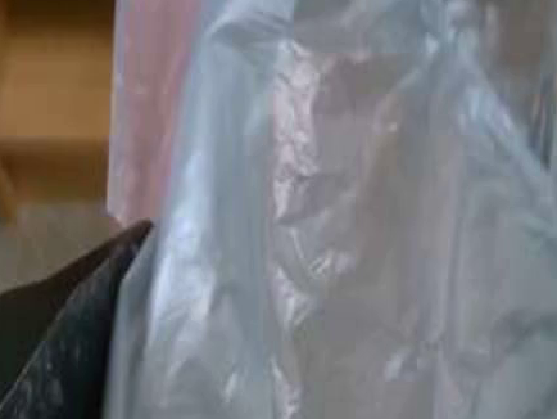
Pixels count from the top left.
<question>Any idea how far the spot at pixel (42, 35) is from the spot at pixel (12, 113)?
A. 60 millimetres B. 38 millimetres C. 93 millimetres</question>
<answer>A</answer>
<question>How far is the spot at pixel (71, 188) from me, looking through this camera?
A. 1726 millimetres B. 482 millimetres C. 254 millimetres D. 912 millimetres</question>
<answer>B</answer>
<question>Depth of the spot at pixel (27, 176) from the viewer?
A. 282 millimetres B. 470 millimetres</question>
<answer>B</answer>
